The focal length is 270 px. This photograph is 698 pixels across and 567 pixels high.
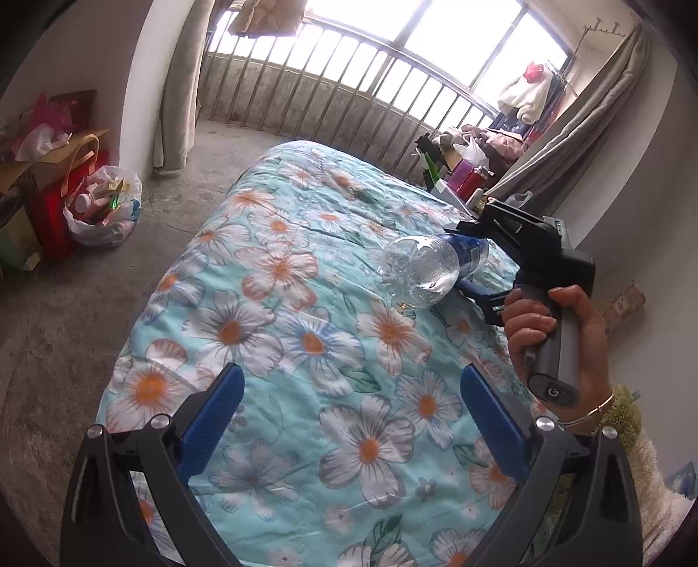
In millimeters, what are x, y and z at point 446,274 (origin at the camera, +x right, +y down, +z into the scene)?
(92, -18, 239)

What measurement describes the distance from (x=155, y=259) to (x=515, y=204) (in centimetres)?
172.7

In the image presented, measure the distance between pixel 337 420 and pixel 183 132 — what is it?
54.29 inches

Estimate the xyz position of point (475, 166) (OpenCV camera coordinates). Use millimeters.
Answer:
(636, -641, 1134)

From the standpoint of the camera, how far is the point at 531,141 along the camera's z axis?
133.1 cm

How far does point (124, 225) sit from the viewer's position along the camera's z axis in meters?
0.653

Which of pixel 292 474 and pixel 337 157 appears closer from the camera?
pixel 292 474

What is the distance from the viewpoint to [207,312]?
0.165 m

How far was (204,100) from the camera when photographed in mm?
1582

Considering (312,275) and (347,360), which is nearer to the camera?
(347,360)

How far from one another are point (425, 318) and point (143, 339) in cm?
24.1

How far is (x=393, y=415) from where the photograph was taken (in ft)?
0.566

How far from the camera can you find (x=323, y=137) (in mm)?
2031

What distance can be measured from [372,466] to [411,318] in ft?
0.465

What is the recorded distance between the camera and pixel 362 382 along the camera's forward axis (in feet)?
0.593

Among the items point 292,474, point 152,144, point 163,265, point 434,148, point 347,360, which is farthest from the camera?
point 434,148

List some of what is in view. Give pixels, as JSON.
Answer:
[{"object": "curtain", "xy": [580, 114]}]

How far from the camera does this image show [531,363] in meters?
0.179
